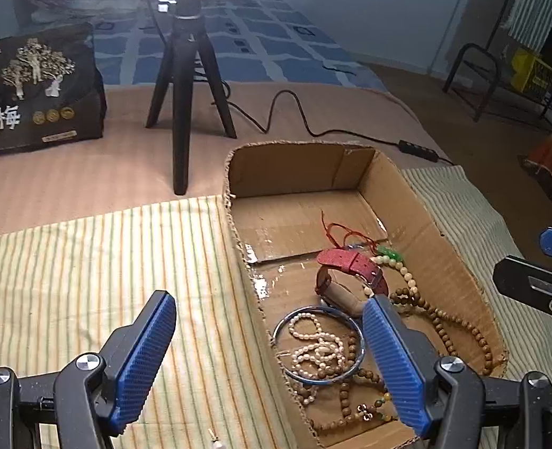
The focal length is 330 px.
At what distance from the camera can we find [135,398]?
0.238 feet

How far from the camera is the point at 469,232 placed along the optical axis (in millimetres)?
360

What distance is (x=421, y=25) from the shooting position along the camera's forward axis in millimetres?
1556

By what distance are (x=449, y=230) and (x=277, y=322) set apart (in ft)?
0.801

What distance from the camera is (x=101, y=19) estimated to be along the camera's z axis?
2.334 feet

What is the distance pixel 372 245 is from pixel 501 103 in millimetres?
2408

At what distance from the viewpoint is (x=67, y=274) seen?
235 mm

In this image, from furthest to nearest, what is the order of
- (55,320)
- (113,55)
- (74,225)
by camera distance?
(113,55), (74,225), (55,320)

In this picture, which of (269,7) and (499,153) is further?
(499,153)

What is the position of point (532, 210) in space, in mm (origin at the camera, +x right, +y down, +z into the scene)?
(1117, -48, 1096)

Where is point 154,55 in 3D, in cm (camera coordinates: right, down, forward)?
(-24.7, -34.4, 57.1)

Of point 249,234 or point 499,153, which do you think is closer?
point 249,234

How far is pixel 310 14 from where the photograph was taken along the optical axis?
1429 millimetres

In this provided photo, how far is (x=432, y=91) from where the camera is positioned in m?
1.648

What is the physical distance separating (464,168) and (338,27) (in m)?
1.013

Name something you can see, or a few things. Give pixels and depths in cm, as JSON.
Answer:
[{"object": "striped cloth", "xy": [43, 281], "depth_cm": 22.4}]

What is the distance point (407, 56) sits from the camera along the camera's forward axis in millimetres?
1723

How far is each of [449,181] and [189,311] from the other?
393 millimetres
